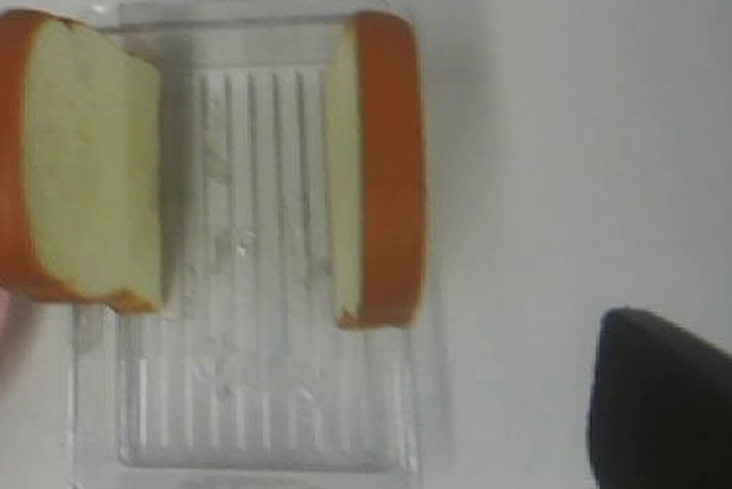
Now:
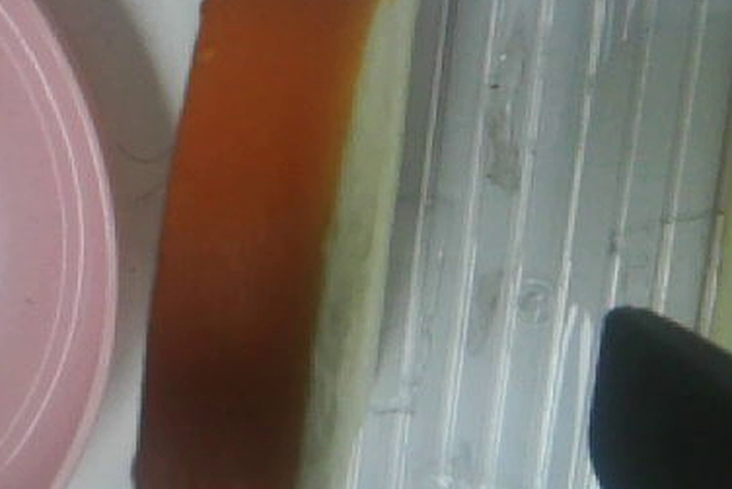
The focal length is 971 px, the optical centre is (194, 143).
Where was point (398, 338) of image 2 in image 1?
[176, 275]
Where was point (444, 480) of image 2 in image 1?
[213, 357]
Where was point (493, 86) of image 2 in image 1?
[205, 128]
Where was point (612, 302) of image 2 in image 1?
[288, 237]
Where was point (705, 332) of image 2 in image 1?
[339, 245]
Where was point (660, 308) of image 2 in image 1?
[313, 236]
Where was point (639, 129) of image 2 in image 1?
[286, 142]
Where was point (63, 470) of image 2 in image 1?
out of view
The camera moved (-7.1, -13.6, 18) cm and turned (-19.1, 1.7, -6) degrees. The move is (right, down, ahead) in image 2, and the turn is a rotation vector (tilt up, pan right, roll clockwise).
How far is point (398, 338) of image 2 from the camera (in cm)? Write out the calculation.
In image 1: (176, 275)
Lens distortion: small
Without the rotation = (176, 275) rotated by (19.1, -1.7, 6) degrees = (150, -56)
Shift in y = -56 - 338 = -394 px
Pixels from centre = -56 - 143 = -199 px
Depth = (focal length · move down - pixels from centre · move ahead) / shift = (971 · (-13.6) - (-199) · 18) / (-394) = (-13205.6 - (-3582)) / (-394) = -9623.6 / (-394) = 24.4 cm
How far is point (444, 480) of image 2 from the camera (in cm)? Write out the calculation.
In image 1: (213, 357)
Lens distortion: small
Without the rotation = (213, 357) rotated by (19.1, -1.7, 6) degrees = (179, 29)
Shift in y = 29 - 480 = -451 px
Pixels from centre = 29 - 143 = -114 px
Depth = (focal length · move down - pixels from centre · move ahead) / shift = (971 · (-13.6) - (-114) · 18) / (-451) = (-13205.6 - (-2052)) / (-451) = -11153.6 / (-451) = 24.7 cm
